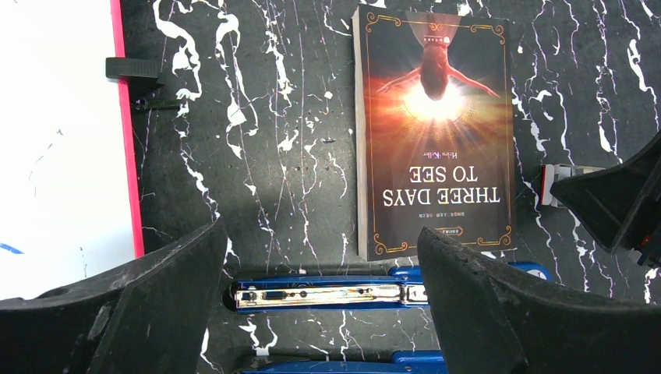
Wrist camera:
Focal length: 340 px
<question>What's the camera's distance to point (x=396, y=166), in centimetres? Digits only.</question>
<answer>28</answer>
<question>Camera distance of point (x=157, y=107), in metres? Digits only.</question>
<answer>0.27</answer>
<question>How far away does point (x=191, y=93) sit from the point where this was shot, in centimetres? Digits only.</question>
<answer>27</answer>
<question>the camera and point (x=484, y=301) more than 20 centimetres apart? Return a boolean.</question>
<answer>false</answer>
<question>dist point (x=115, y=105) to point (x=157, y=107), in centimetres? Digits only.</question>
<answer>5</answer>
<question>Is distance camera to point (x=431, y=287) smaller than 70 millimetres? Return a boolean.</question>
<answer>false</answer>
